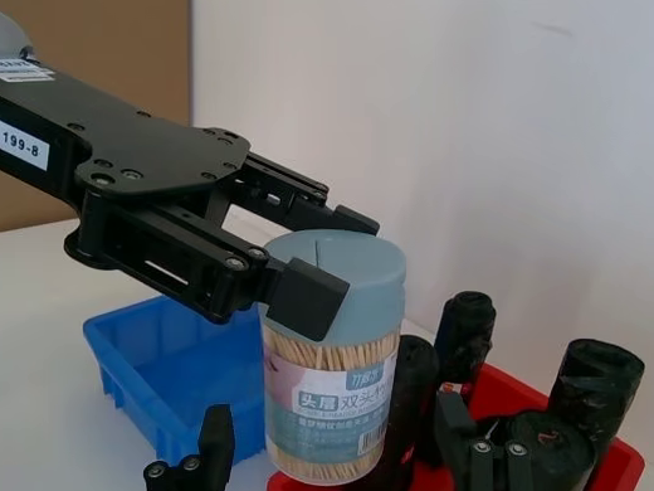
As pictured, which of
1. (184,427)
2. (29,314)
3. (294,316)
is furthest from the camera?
(29,314)

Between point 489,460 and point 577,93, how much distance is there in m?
0.39

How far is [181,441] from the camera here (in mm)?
338

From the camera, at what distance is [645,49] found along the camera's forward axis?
38.9 cm

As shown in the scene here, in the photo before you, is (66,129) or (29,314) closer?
(66,129)

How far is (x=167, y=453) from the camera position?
38.1 cm

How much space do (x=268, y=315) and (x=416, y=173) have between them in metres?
0.46

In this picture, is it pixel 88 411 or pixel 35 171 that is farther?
pixel 88 411

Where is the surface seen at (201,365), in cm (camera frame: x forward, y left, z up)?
(50.6, 12.9, -12.4)

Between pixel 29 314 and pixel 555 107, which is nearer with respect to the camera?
pixel 555 107

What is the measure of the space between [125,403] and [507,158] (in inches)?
16.73

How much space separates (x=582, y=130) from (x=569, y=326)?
0.19 m

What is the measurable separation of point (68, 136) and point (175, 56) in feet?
2.40

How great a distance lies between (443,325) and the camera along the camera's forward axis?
379 mm

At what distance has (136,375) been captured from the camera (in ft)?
1.26

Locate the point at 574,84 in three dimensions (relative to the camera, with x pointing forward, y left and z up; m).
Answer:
(0.432, -0.214, 0.139)

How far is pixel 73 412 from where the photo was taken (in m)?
0.43

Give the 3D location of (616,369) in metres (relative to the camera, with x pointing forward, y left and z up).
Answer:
(0.308, -0.182, -0.078)

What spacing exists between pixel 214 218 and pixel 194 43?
2.438ft

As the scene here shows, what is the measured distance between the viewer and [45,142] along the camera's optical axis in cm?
15.1

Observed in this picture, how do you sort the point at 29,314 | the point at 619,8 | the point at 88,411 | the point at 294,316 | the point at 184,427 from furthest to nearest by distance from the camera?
the point at 29,314, the point at 88,411, the point at 619,8, the point at 184,427, the point at 294,316

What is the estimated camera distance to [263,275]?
13.5 cm

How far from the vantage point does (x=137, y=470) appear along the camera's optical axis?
0.39m
